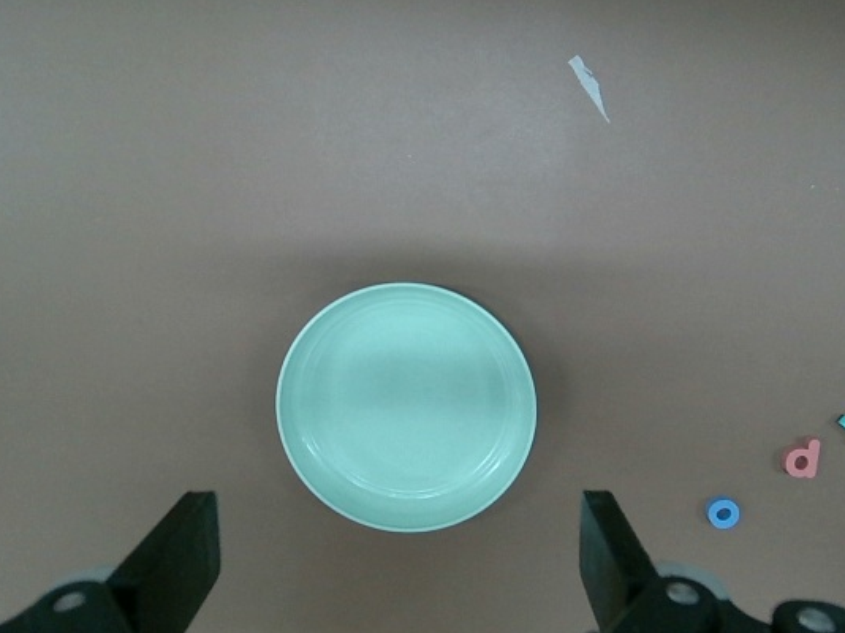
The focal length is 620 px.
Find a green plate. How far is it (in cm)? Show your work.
Pixel: (409, 401)
Opposite edges: (277, 407), (535, 407)
Size in pixels = 535 − 277 = 258 px
Actual size ≈ 19.8 cm
Depth = focal length × actual size ÷ size in pixels = 620 × 19.8 ÷ 258 = 47.6 cm
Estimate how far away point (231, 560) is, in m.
0.515
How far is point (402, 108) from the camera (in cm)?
45.9
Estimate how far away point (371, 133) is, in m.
0.462
